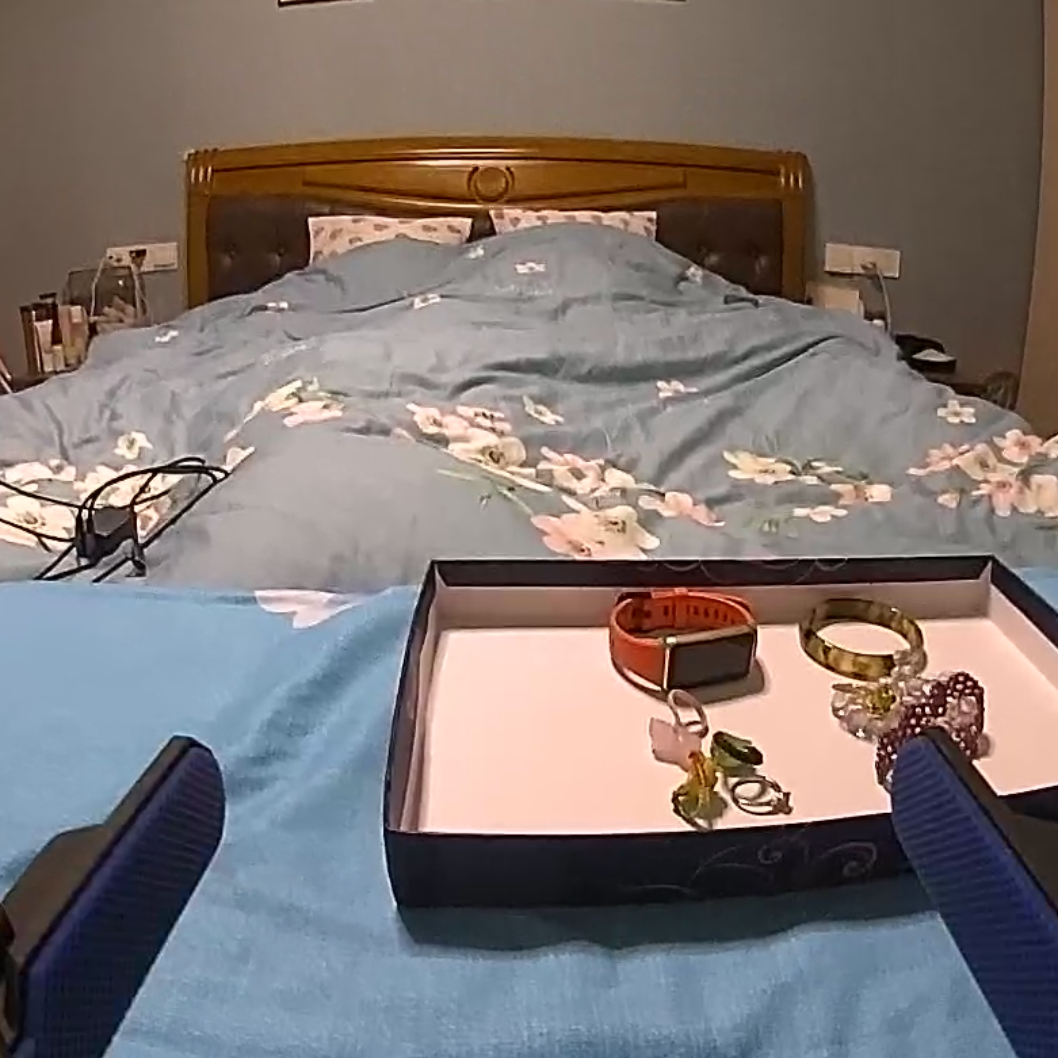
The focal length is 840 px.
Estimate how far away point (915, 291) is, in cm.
241.2
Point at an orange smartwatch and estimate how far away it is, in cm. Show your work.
Pixel: (656, 656)
Edges: (608, 641), (756, 641)
Size in the image = 756 - 608 = 148 px
True size: about 6.3 cm
Depth = focal length * true size / size in the image = 840 * 6.3 / 148 = 35.8 cm
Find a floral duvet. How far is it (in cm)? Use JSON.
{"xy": [558, 386], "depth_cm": 116.9}
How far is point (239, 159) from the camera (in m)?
2.154
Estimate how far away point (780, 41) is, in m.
2.122
